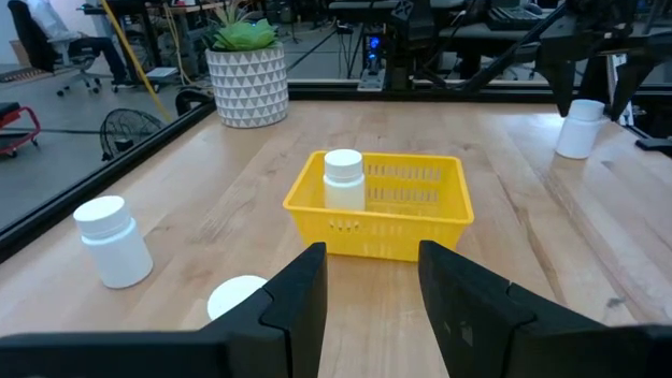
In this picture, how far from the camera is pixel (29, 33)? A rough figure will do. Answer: The depth is 3.23 meters.
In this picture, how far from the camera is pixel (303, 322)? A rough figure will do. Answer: The depth is 0.07 meters.
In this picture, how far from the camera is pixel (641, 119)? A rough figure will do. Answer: The depth is 0.64 meters.
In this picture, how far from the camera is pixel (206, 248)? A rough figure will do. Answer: The depth is 0.33 meters.
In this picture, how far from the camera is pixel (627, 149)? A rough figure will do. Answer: The depth is 0.49 meters.
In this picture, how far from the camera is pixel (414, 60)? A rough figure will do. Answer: The depth is 0.70 meters.
